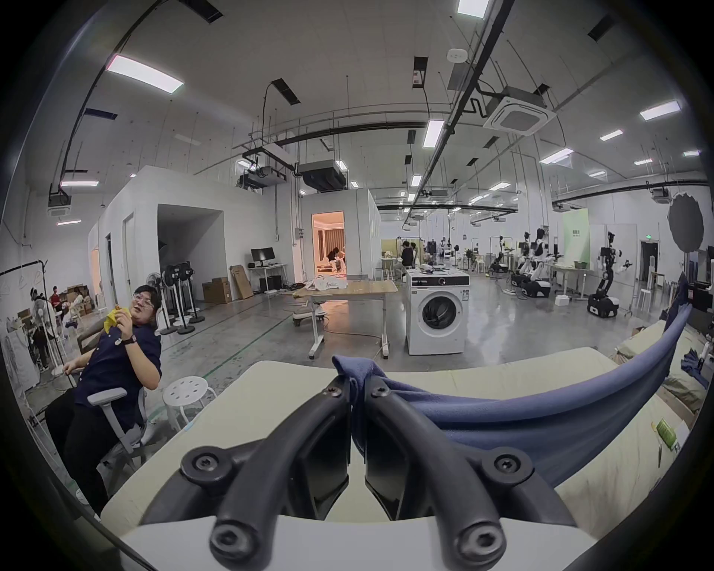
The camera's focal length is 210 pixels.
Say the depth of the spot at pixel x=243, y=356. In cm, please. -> Roughly 211 centimeters.
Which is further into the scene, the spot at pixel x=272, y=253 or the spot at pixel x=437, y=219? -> The spot at pixel x=437, y=219.
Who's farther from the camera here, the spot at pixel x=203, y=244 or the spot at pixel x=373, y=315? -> The spot at pixel x=203, y=244.
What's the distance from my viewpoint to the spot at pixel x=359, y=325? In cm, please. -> Roughly 311 centimeters.
